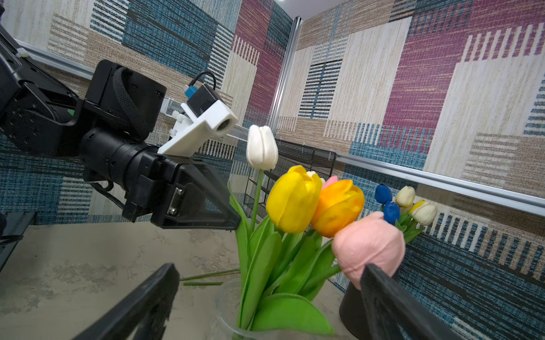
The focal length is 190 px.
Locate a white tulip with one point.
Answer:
(262, 147)

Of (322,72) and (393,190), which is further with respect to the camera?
(322,72)

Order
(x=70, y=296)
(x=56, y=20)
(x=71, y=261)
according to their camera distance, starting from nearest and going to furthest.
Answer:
(x=70, y=296) < (x=71, y=261) < (x=56, y=20)

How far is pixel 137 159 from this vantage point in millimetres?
201

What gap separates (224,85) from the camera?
0.797 metres

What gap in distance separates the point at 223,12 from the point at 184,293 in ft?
2.868

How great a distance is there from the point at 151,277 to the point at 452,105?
679mm

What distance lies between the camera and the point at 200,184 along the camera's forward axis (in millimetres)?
198

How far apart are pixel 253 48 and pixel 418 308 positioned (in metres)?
0.951

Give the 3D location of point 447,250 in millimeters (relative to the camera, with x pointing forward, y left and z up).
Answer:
(468, -435, -191)

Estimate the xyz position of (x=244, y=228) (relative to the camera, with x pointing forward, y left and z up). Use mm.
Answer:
(205, 27, -61)

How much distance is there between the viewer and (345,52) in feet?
2.374

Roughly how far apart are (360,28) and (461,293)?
79.1 centimetres

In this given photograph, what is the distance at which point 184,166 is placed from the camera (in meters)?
0.196

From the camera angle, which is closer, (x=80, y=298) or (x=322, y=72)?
(x=80, y=298)

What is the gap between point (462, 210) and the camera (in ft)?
1.500

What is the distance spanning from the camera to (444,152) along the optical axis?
48.9 cm

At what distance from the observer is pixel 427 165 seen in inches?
20.13
